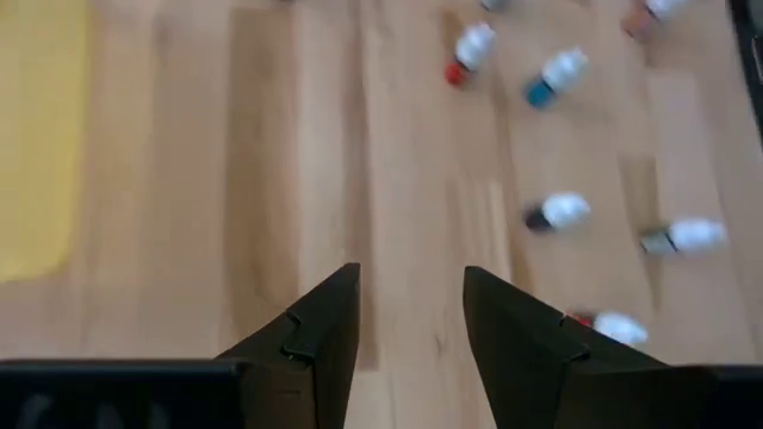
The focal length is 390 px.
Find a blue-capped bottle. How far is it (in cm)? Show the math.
Pixel: (565, 67)
Endpoints: (530, 103), (582, 52)
Size in pixels = √((582 − 530)² + (103 − 52)²) = 73 px
Physical size ≈ 4.5 cm
Distance from the camera = focal length × physical size / size in pixels = 390 × 4.5 / 73 = 24.0 cm
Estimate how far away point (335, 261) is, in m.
0.226
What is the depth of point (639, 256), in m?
0.264
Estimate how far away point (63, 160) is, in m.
0.209
